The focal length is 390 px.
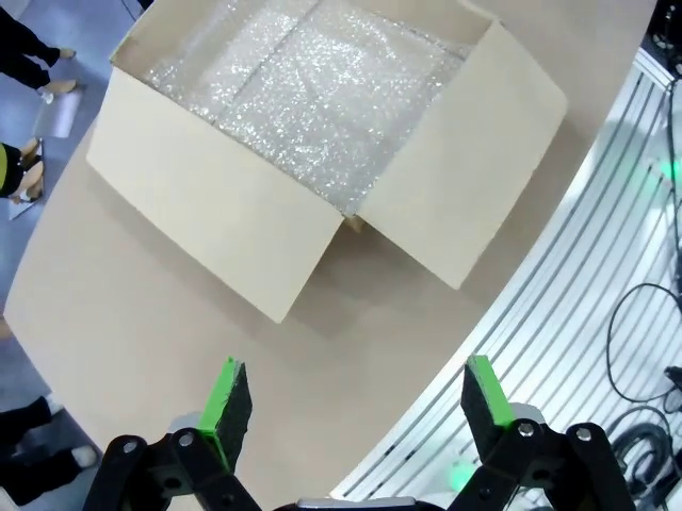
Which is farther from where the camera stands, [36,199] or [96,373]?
[36,199]

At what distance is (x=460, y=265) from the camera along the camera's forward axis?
34.1cm

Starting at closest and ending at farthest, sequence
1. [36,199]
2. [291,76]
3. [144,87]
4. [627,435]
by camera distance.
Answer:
[144,87] < [291,76] < [627,435] < [36,199]

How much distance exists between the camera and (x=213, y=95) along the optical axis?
440 millimetres

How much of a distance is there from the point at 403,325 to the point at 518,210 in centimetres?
18.3

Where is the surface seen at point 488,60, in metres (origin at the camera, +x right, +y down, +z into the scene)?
(0.138, -0.187, 0.308)

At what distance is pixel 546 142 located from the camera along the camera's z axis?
33.7cm

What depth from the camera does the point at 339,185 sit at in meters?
0.413

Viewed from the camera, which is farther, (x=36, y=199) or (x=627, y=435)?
(x=36, y=199)

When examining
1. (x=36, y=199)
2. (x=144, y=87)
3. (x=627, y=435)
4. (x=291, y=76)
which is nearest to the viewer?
(x=144, y=87)

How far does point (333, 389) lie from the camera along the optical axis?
42.0cm

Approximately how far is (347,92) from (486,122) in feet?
0.574

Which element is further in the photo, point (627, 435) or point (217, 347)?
point (627, 435)

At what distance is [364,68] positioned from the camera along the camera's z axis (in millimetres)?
418

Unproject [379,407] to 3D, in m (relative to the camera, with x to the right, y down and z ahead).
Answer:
(0.044, 0.164, 0.411)

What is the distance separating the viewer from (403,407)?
0.407 metres

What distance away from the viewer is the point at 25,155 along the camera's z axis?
1521mm

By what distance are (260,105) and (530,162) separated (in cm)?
30.9

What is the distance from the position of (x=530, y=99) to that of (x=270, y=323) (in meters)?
0.368

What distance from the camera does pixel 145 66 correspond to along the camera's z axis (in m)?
0.418

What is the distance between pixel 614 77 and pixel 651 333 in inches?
16.59

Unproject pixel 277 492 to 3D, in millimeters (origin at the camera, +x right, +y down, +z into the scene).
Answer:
(-79, 291, 423)

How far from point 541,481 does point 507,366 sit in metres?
0.496
